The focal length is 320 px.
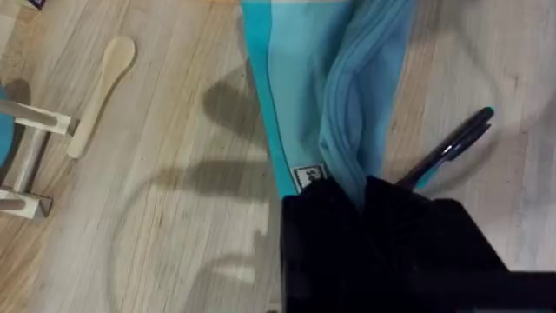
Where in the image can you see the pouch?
(334, 87)

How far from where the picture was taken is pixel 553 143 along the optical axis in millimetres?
268

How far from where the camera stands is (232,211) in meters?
0.258

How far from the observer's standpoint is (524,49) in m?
0.280

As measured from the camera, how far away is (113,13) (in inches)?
11.06

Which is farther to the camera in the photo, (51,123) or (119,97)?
(119,97)

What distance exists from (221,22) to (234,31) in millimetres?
15

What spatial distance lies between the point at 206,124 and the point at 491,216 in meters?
0.247

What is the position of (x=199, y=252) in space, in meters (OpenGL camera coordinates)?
(-0.061, -0.074, -0.254)

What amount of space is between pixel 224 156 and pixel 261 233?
70 mm

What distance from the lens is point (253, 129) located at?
0.267 meters

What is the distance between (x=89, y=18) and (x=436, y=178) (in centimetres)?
33.1

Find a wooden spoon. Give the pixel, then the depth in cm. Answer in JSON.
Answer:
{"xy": [100, 91], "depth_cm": 26.8}

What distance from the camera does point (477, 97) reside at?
0.896ft

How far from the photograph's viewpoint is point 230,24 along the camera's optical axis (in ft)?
0.919

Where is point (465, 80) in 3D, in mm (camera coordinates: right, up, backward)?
(165, 69, -275)

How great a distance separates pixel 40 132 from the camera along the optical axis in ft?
0.853
